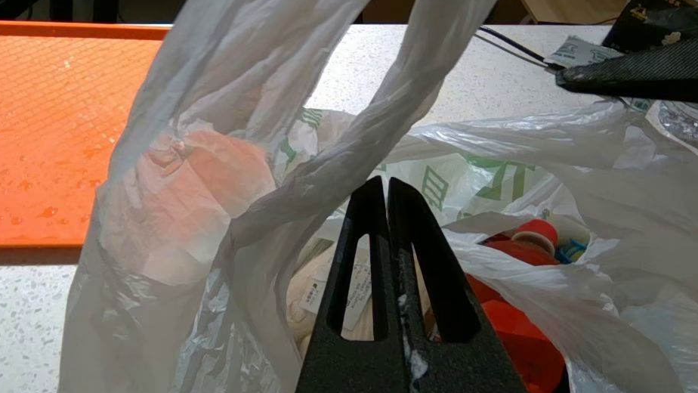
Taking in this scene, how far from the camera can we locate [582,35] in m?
0.678

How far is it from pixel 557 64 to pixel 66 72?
0.569 metres

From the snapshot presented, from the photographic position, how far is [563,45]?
0.647 meters

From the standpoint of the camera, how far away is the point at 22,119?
1.508 ft

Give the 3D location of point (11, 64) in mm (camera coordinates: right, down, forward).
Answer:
(-356, -139, 509)

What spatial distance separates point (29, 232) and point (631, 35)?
0.700 m

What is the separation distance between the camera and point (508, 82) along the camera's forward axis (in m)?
0.593

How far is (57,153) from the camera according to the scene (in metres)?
0.437

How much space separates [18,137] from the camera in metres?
0.445

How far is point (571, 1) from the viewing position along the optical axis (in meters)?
1.270

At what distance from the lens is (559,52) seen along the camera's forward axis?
632 mm

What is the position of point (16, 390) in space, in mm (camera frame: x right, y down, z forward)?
(-216, 126, 305)

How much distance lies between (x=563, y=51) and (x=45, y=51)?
2.030 feet
